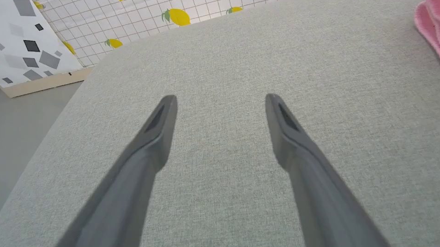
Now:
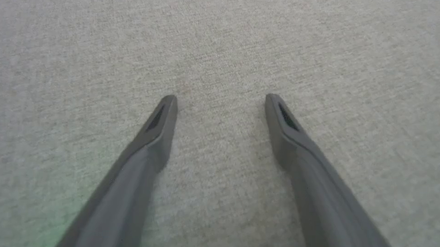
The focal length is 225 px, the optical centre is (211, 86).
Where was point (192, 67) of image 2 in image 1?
[315, 72]
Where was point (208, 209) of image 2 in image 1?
[325, 117]
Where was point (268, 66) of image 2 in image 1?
[353, 71]
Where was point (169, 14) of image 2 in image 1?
[301, 49]
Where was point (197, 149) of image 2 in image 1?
[320, 100]
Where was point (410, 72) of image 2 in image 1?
[437, 74]
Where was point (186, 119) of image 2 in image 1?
[314, 90]
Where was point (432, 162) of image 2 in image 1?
[435, 111]
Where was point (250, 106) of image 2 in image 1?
[343, 86]
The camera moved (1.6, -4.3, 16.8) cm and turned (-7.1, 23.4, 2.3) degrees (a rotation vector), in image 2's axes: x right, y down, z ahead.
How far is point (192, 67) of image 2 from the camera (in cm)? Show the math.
In image 1: (315, 72)
Lens distortion: small
With the camera's turn undone = (315, 72) rotated by (7.1, -23.4, -2.3) degrees = (216, 44)
Shift in x = 216 − 192 = 24 px
Pixels from centre = 216 − 211 = 5 px
Depth = (focal length × move right − pixels from centre × move ahead) ÷ shift = (225 × 1.6 − 5 × 16.8) ÷ 24 = (360 − 84) ÷ 24 = 276 ÷ 24 = 11.5 cm
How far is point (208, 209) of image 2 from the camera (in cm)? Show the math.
In image 1: (325, 117)
Lens distortion: small
With the camera's turn undone = (325, 117) rotated by (7.1, -23.4, -2.3) degrees = (225, 84)
Shift in y = 84 − 209 = -125 px
Pixels from centre = 84 − 86 = -2 px
Depth = (focal length × move down − pixels from centre × move ahead) ÷ shift = (225 × (-4.3) − (-2) × 16.8) ÷ (-125) = (-967.5 − (-33.6)) ÷ (-125) = -933.9 ÷ (-125) = 7.5 cm
